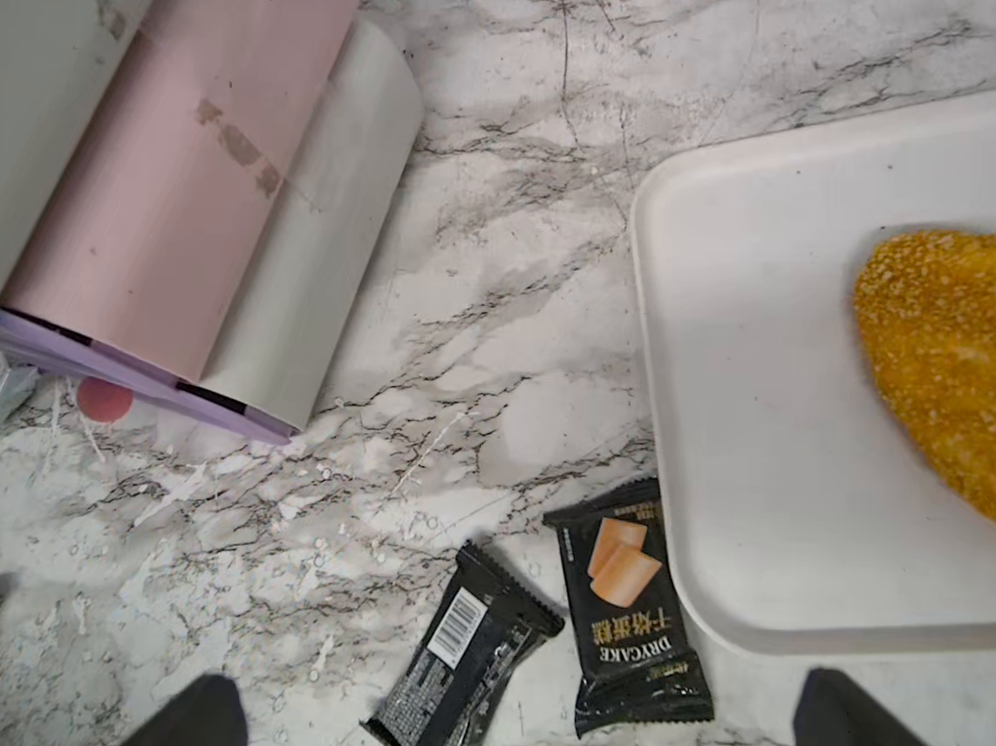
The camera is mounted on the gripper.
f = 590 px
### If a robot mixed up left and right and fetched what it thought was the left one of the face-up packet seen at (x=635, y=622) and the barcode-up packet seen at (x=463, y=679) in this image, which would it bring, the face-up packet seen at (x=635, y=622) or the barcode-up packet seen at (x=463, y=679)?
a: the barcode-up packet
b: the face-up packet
b

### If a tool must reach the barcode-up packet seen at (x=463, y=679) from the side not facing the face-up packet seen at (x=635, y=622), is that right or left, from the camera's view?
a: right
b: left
b

